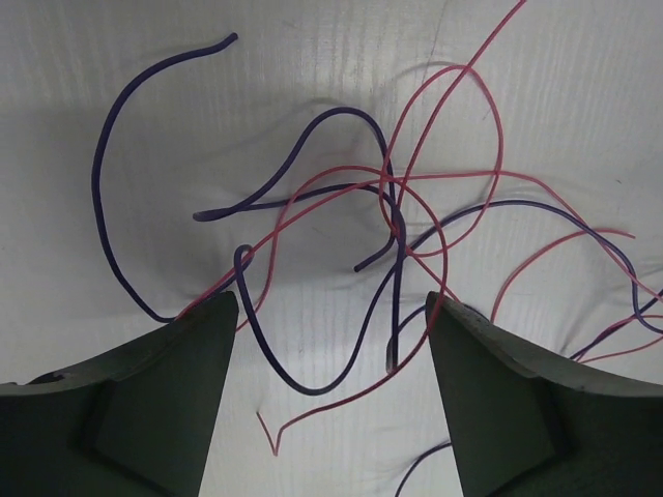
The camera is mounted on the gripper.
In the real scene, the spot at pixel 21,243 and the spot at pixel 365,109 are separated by 0.122 meters, point to point.
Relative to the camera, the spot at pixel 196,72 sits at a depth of 0.119 meters.
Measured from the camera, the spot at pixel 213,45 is 0.116 meters away.
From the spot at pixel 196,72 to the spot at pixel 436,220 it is 0.098 meters.
